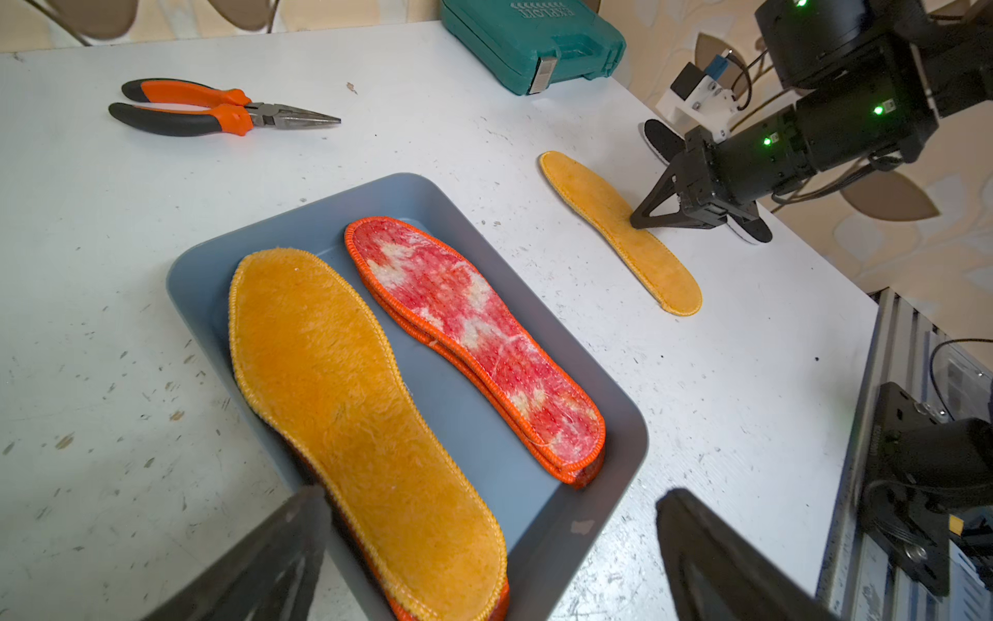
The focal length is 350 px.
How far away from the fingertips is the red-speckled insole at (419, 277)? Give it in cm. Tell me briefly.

About 19.1 cm from the red-speckled insole at (419, 277).

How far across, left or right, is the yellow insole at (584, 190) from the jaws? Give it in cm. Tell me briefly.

From here, 10.4 cm right.

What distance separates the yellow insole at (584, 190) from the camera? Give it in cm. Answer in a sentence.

It's 40.2 cm away.

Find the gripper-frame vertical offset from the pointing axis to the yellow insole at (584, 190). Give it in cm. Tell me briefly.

2.1 cm up relative to the gripper axis.

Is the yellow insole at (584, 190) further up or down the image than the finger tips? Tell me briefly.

In the image, the yellow insole at (584, 190) appears further up.

